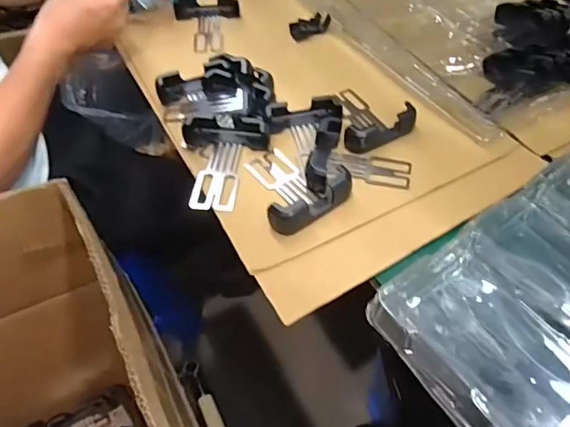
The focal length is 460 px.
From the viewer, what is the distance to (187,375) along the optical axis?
932mm

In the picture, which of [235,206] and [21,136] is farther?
[21,136]

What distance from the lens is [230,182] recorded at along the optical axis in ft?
1.702

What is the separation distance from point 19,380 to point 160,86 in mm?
497

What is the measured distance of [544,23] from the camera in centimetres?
62.1

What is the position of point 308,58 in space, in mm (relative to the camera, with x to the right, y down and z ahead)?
(36, -225, 649)

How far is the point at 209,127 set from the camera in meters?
0.551

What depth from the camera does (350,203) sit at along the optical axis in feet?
1.638

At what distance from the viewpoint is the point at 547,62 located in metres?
0.524

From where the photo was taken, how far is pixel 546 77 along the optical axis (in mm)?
531

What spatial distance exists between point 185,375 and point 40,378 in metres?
0.243

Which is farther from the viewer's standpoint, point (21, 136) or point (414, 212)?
point (21, 136)

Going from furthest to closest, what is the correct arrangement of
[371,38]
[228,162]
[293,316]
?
[371,38], [228,162], [293,316]

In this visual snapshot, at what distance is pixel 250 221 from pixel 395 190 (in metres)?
0.165

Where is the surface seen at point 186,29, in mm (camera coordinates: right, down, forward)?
(-146, -283, 714)

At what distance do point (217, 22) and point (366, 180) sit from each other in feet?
1.275

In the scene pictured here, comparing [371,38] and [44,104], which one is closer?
[44,104]

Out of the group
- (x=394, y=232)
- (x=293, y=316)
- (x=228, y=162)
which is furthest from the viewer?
(x=228, y=162)

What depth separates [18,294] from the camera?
0.629 meters

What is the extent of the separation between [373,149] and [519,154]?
0.585 ft

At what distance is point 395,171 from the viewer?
51.8 centimetres

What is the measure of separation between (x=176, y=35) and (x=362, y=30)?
28.1 centimetres

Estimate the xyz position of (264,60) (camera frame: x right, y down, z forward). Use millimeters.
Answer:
(-26, -221, 655)
